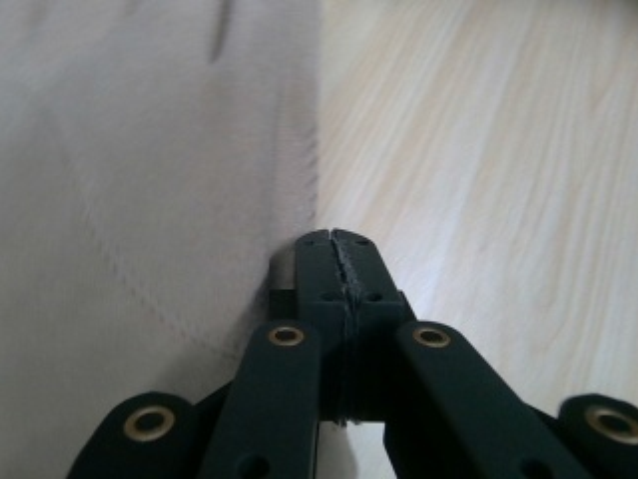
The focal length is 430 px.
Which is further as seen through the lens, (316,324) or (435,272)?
(435,272)

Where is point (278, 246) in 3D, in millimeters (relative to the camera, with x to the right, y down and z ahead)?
(-10, 2, 109)

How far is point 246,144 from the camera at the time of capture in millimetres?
135

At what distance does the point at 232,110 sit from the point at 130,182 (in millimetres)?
41

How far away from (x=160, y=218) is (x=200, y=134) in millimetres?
31

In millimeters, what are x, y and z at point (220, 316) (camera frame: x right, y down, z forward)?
(-22, 17, 95)

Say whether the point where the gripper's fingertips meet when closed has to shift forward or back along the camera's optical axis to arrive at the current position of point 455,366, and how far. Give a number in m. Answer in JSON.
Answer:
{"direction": "back", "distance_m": 0.049}

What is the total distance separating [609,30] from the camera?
0.719 ft

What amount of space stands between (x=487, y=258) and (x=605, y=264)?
0.05 metres

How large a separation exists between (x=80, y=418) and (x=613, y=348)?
0.530 ft

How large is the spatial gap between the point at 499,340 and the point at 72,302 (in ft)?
0.40

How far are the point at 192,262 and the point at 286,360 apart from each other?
0.05 meters

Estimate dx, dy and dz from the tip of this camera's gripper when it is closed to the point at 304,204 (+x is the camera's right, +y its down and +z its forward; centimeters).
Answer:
(-0.7, -1.8, 2.0)

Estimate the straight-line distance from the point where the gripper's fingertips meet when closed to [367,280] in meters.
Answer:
0.03

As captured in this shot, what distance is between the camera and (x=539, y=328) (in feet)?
0.47

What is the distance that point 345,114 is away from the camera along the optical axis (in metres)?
0.15

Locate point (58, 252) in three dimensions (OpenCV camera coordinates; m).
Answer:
(-0.067, 0.003, 0.107)

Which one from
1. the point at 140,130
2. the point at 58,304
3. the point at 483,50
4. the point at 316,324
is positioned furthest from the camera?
the point at 483,50

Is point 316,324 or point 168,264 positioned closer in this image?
point 316,324

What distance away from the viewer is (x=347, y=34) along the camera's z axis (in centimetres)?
16.7

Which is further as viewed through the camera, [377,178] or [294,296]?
[377,178]

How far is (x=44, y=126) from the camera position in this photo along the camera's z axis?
0.12 metres

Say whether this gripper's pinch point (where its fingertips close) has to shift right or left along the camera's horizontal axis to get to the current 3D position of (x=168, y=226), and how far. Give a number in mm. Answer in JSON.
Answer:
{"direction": "left", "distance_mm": 44}

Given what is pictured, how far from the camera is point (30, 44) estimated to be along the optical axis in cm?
12.5

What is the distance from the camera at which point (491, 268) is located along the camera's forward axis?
14.6cm

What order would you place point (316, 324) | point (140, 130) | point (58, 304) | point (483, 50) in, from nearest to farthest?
1. point (316, 324)
2. point (58, 304)
3. point (140, 130)
4. point (483, 50)

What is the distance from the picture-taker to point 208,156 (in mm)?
126
